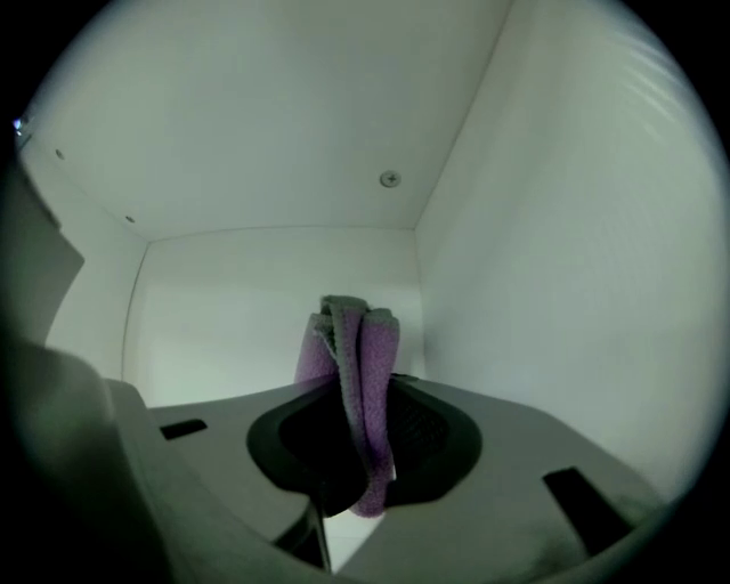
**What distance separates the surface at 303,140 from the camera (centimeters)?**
8.3cm

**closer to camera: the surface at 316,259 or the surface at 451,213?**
The surface at 451,213

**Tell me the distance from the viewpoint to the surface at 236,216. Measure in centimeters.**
14.0cm

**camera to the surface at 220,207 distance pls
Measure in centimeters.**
12.5cm

